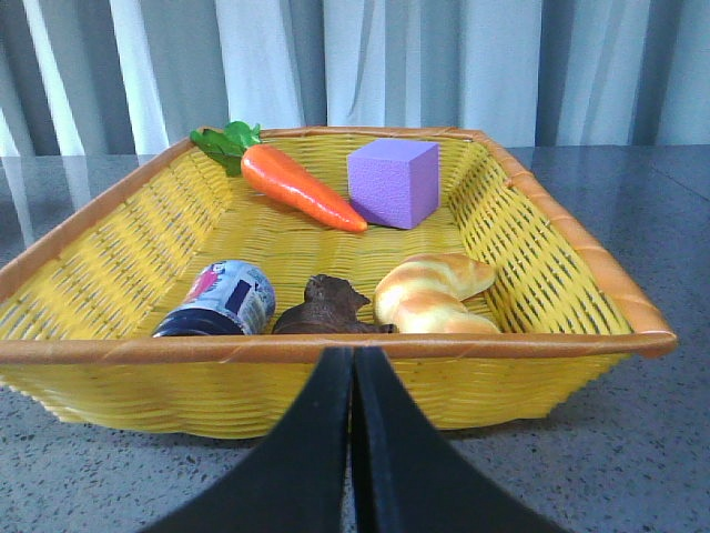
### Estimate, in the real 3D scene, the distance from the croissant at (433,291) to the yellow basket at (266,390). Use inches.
About 4 inches apart.

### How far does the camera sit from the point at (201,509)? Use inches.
It's roughly 2 inches from the lens.

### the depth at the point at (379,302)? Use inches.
Depth: 12 inches.

